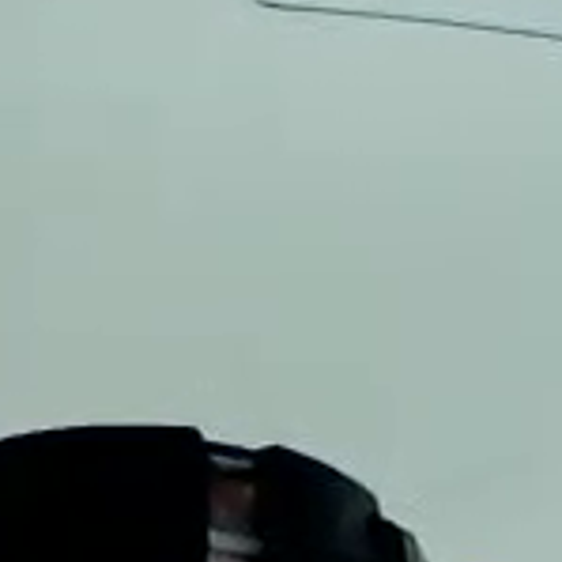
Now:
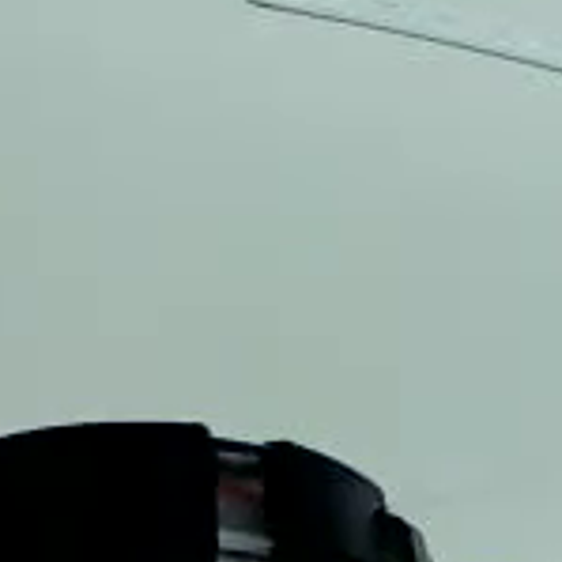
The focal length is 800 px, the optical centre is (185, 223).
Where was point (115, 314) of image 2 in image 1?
[123, 326]
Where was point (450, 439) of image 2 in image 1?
[478, 430]
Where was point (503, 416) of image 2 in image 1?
[535, 402]
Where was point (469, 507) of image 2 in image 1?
[499, 500]
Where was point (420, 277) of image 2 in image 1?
[443, 264]
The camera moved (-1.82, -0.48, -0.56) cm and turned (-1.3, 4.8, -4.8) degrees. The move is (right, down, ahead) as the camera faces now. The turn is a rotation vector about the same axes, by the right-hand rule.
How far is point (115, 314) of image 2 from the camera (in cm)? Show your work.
Same point in image 1: (123, 326)
Lens distortion: small
Without the rotation = (123, 326) rotated by (1.3, -4.8, 4.8) degrees = (48, 300)
Shift in x = 48 - 115 = -67 px
Pixels from centre = 48 - 185 = -137 px
Depth = (focal length × move right - pixels from centre × move ahead) / shift = (800 × (-1.82) - (-137) × (-0.56)) / (-67) = (-1456 - 76.72) / (-67) = -1532.72 / (-67) = 22.9 cm
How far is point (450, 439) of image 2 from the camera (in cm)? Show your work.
Same point in image 1: (478, 430)
Lens distortion: too large to triangulate
Depth by eye ≈ 21.3 cm
